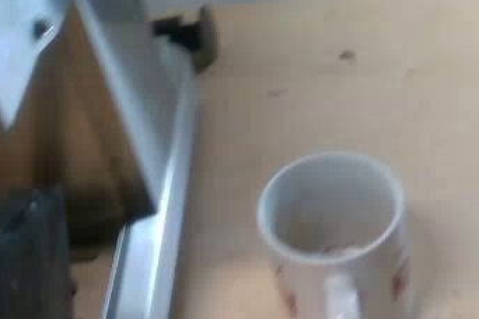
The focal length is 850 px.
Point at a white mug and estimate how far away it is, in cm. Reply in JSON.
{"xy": [332, 209], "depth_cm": 52.5}
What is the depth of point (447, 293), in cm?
53.1
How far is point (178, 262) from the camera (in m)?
0.581
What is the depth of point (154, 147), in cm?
56.5
